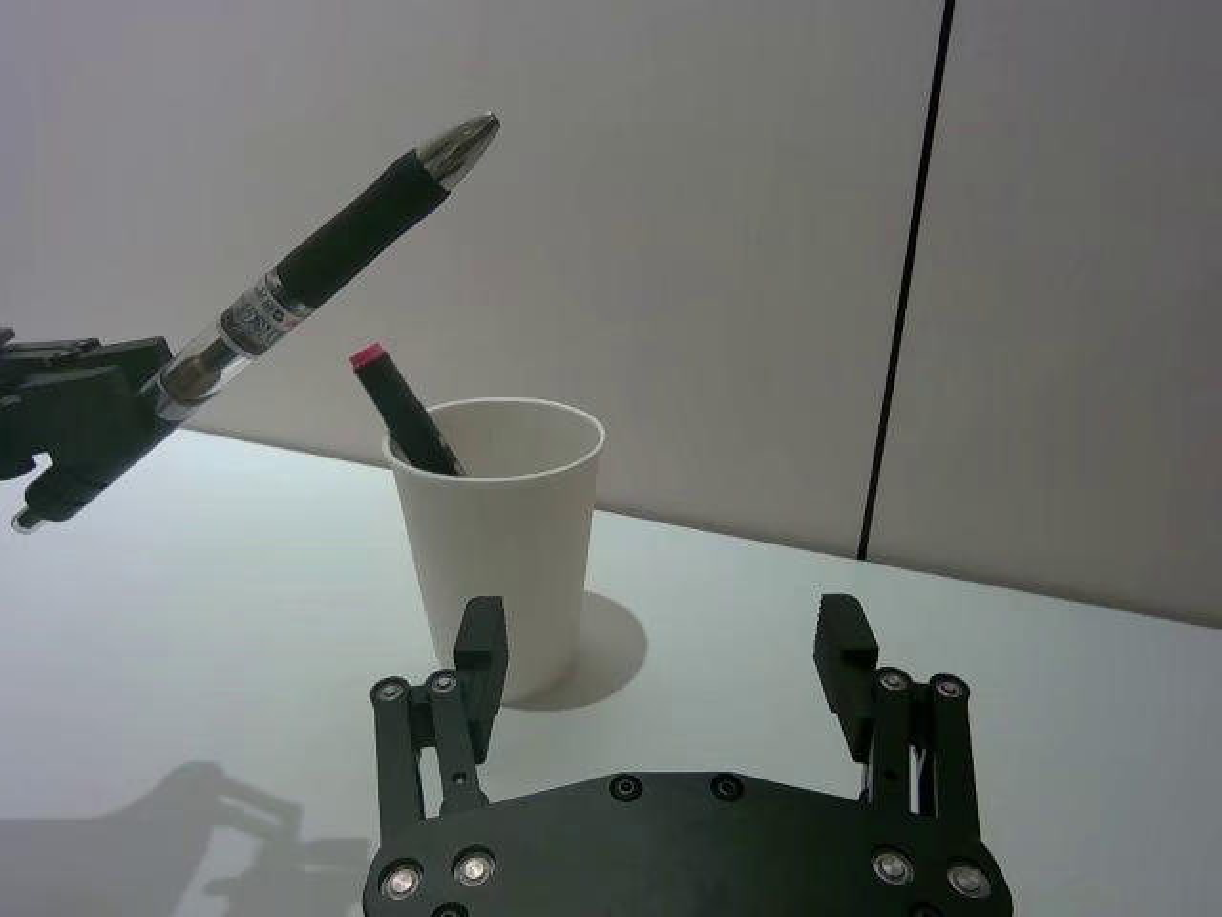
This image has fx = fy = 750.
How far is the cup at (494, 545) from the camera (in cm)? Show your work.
Physical size ≈ 7.2 cm
Opposite edges: (406, 534), (584, 558)
Size in the image = √((584 - 406)² + (558 - 534)²) = 180 px
Depth = focal length × physical size / size in the image = 750 × 7.2 / 180 = 30.0 cm
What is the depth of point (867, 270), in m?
0.381
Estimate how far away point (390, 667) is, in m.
0.345
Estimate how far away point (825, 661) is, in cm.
15.9
